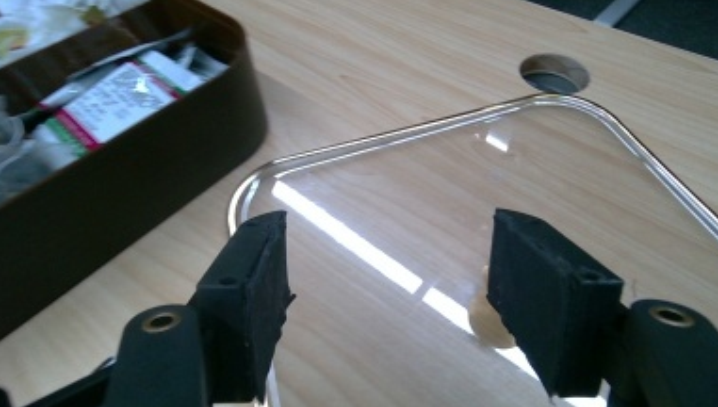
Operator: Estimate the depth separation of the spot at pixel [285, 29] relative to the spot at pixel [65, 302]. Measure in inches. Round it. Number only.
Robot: 6
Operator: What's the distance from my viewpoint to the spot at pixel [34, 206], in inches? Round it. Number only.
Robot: 7
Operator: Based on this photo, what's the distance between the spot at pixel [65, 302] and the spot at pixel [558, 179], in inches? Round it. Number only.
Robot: 11
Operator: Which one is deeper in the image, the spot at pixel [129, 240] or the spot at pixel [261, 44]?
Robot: spot at pixel [261, 44]
